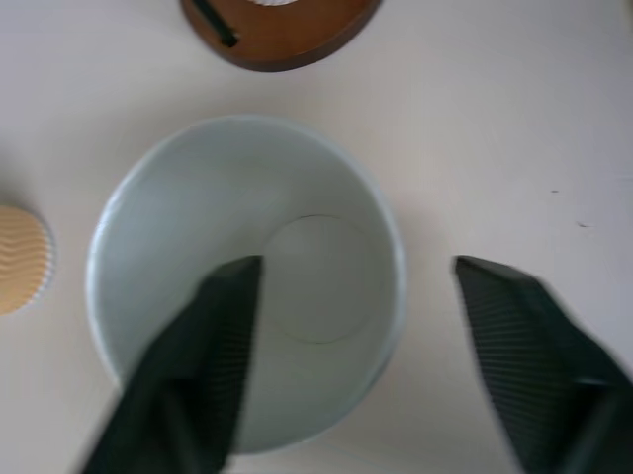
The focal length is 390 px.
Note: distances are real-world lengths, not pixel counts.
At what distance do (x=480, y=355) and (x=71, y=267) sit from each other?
207 millimetres

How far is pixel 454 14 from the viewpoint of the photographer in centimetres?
17.0

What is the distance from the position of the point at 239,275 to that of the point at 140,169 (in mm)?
38

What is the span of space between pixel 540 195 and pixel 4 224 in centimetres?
24.0

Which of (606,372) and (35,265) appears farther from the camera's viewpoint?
(35,265)

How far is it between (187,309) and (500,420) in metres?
0.066

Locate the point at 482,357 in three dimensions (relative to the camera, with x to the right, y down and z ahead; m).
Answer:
(0.037, 0.027, 0.087)

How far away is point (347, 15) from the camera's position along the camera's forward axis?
6.85 inches

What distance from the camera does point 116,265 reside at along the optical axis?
100 mm

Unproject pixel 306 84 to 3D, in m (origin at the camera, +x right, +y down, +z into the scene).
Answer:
(-0.005, -0.073, 0.182)

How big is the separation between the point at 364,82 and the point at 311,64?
0.027 metres

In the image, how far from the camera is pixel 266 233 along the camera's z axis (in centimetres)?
16.0

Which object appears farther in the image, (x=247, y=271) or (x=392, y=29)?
(x=392, y=29)

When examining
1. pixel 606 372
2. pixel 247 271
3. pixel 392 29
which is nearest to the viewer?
pixel 606 372

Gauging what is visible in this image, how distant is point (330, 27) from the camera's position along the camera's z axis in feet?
0.576

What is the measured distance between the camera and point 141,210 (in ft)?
0.334

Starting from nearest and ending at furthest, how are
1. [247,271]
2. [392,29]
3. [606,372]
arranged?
1. [606,372]
2. [247,271]
3. [392,29]

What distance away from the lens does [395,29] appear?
0.175 m

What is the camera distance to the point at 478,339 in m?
0.090

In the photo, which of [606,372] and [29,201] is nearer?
[606,372]

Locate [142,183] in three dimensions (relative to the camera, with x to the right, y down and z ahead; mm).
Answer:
(-44, -14, 98)

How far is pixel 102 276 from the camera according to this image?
0.099 m
